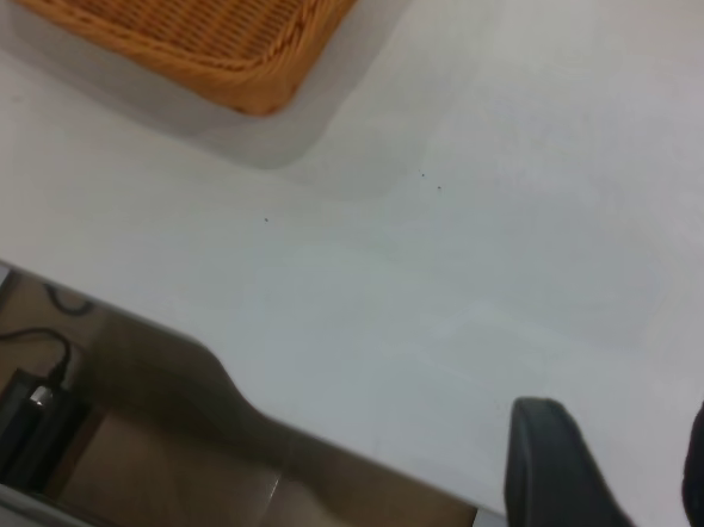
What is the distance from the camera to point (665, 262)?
44.0cm

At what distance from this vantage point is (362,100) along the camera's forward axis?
18.80 inches

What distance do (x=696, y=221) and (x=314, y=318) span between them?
239mm

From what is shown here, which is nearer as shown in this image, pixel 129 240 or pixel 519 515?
pixel 519 515

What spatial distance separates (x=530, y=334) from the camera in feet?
1.390

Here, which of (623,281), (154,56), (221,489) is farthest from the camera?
(221,489)

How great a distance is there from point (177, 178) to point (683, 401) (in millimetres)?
325

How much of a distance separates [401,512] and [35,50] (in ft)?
3.137

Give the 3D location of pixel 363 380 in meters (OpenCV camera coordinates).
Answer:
(0.006, 0.067, 0.413)

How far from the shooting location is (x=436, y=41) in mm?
494

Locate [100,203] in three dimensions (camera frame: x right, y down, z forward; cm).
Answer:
(-15.6, -3.7, 45.0)

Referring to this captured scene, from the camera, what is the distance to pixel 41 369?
129.2 centimetres

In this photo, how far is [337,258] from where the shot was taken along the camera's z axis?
1.440 ft

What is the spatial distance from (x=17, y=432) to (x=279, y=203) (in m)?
0.961

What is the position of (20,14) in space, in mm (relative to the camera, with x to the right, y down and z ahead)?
(-227, -171, 499)

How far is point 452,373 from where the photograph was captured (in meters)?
0.415

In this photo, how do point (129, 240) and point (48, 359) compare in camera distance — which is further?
point (48, 359)

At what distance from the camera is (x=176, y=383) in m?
1.279

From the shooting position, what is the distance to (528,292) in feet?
1.419

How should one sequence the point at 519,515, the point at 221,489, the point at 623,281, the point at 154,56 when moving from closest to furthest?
the point at 519,515
the point at 154,56
the point at 623,281
the point at 221,489

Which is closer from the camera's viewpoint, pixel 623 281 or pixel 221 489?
pixel 623 281

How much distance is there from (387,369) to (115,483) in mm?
966

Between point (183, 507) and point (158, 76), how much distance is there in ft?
3.006
